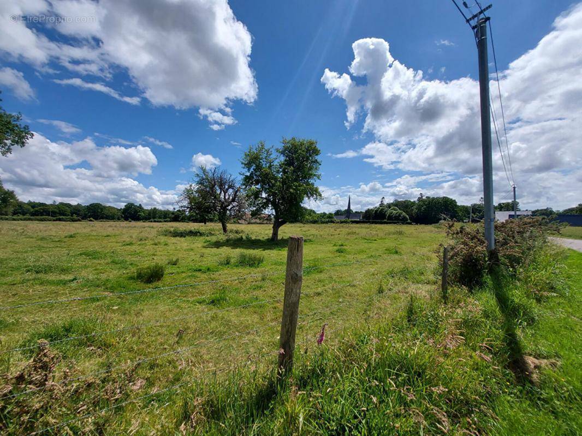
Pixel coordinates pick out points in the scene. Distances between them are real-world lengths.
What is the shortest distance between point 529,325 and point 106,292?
1114cm

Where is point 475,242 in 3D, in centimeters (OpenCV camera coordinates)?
(602, 79, 708)

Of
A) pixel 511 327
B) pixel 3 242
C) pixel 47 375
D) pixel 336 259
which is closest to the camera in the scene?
pixel 47 375

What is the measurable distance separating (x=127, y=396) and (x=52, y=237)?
87.7 feet

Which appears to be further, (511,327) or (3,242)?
(3,242)

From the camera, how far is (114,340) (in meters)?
4.09

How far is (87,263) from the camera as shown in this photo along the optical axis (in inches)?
424

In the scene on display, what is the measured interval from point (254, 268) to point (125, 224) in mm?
53221

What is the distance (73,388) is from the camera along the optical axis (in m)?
2.45

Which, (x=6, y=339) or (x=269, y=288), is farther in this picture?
(x=269, y=288)

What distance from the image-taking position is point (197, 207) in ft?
87.5

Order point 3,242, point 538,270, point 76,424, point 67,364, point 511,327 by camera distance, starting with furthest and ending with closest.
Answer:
point 3,242, point 538,270, point 511,327, point 67,364, point 76,424

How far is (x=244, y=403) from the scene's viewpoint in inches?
93.3

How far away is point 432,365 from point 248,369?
7.90 feet

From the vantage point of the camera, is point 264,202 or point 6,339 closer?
point 6,339

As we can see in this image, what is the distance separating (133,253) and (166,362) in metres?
12.5

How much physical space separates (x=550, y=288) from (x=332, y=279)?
624 cm

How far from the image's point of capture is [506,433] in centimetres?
225

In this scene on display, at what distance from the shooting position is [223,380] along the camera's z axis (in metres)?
2.60

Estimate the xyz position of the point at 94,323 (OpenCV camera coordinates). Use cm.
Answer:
(-411, 221, 454)

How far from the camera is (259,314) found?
5930 millimetres

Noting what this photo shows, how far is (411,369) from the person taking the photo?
9.27ft

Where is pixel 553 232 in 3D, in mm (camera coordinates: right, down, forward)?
(11311, 623, 9320)
